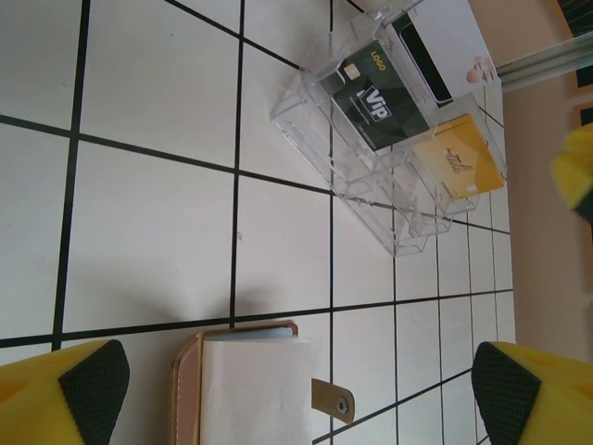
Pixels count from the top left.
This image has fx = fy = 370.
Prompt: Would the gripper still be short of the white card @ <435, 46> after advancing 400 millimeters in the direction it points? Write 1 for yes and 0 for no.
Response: 0

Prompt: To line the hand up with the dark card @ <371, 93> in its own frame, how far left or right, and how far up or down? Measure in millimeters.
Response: right 55 and up 38

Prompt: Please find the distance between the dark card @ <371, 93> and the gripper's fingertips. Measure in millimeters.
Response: 234

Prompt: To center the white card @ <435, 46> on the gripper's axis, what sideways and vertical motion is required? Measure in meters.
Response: right 0.104 and up 0.070

